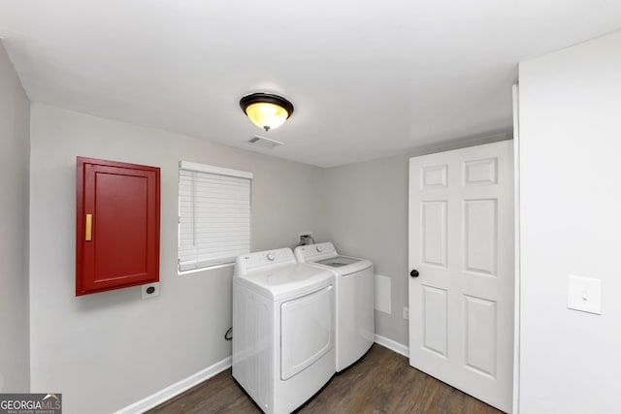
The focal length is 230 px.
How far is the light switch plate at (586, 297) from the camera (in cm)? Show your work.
Endpoints: (584, 276), (584, 312)
True span ≈ 14.4 cm
Span in pixels = 312 - 276 = 36 px
Distance from the camera = focal length · true span / span in pixels = 230 · 14.4 / 36 = 92.0 cm
